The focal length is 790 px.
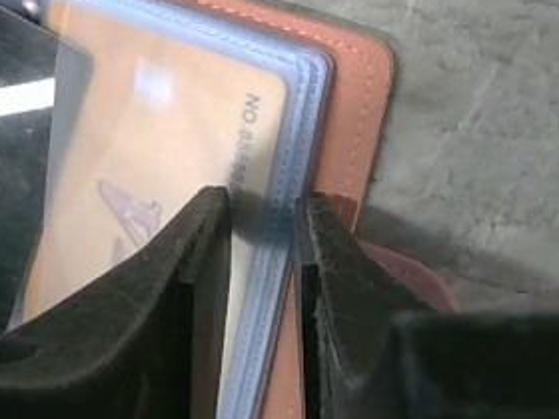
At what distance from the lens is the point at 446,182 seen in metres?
0.143

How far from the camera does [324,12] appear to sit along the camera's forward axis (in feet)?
0.457

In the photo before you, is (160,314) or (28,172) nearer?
(160,314)

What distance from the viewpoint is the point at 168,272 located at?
0.104m

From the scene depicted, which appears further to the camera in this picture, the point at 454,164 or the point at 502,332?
the point at 454,164

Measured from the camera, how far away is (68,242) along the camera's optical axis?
17.6 centimetres

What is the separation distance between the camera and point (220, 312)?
137 mm

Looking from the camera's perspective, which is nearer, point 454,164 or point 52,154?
point 454,164

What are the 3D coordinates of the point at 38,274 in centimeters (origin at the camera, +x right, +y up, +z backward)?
(-5.5, -1.4, -18.3)

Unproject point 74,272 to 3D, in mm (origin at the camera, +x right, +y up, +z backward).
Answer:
(-46, -14, -179)

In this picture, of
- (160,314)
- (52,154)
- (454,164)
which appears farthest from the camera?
(52,154)

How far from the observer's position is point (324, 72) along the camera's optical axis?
139 mm

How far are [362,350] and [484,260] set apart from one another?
7.5 cm

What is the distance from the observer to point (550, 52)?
126mm

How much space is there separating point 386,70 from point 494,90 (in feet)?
0.062

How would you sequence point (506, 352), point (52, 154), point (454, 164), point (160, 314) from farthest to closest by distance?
point (52, 154), point (454, 164), point (160, 314), point (506, 352)

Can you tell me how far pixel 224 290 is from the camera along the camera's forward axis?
144mm

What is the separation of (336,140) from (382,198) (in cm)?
1.5

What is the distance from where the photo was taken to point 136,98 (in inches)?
6.10

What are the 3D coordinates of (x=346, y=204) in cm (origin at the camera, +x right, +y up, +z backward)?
(1.3, 0.1, -15.0)

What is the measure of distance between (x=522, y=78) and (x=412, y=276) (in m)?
0.045

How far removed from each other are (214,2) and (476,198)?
6.1cm
